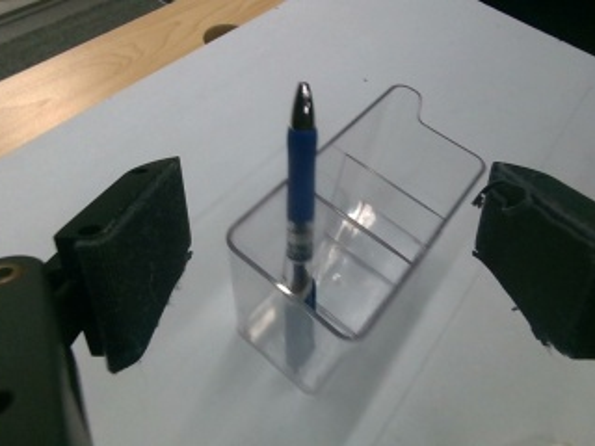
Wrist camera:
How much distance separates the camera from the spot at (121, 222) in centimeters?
7.7 cm
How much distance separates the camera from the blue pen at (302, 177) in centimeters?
15.6 cm
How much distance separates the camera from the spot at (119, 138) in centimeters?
30.1 cm
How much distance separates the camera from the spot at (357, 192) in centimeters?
29.1 cm
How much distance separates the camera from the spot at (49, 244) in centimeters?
25.0 cm
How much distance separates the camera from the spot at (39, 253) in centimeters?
24.6 cm
